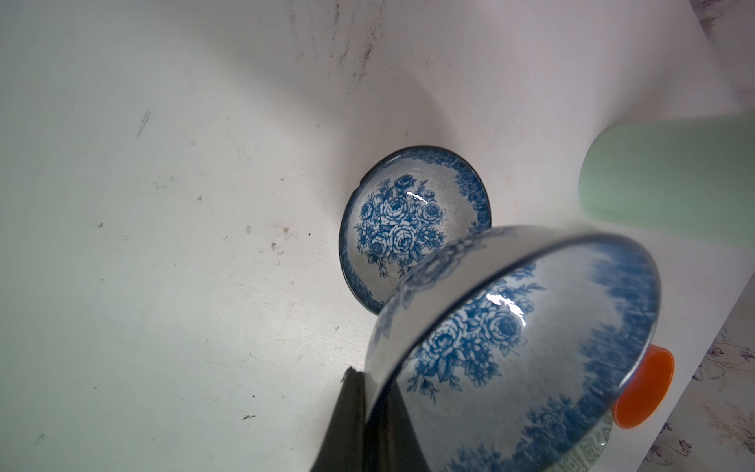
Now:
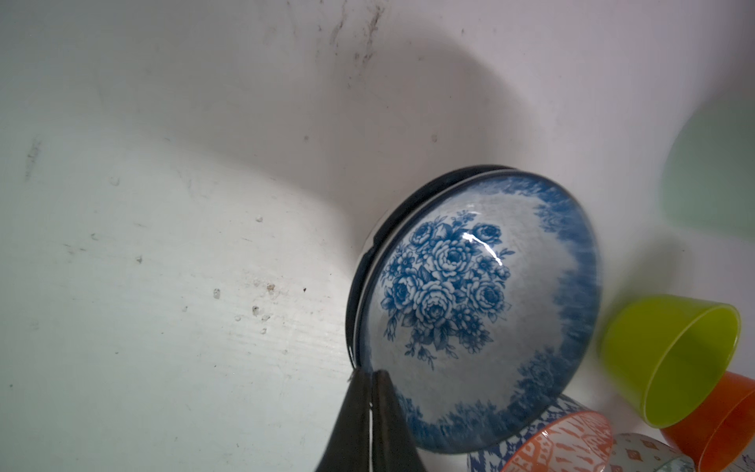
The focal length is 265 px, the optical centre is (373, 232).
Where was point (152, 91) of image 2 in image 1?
[222, 87]
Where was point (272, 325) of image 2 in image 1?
[284, 258]
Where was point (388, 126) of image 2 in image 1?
[374, 122]
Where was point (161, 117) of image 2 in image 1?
[225, 103]
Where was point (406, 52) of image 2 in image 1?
[387, 74]
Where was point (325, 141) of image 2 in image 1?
[330, 129]
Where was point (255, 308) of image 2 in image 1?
[273, 244]
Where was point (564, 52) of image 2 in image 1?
[498, 82]
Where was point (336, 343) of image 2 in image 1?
[329, 280]
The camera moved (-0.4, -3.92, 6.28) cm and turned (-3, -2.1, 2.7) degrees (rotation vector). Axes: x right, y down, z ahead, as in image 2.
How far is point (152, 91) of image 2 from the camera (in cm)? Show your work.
Same point in image 1: (222, 87)
Lens distortion: small, but non-square pixels can throw off triangulation
Depth: about 11.3 cm
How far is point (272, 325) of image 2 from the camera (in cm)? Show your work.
Same point in image 1: (284, 258)
Lens distortion: small
With the camera's turn undone = (284, 258) rotated by (3, 2.1, -2.7) degrees = (296, 248)
Parallax in y = 248 - 325 = -77 px
Pixels from centre = 248 - 232 = 16 px
Depth = (focal length * move down - pixels from centre * move ahead) / parallax = (265 * (-3.92) - 16 * 6.28) / (-77) = (-1038.8 - 100.48) / (-77) = -1139.28 / (-77) = 14.8 cm
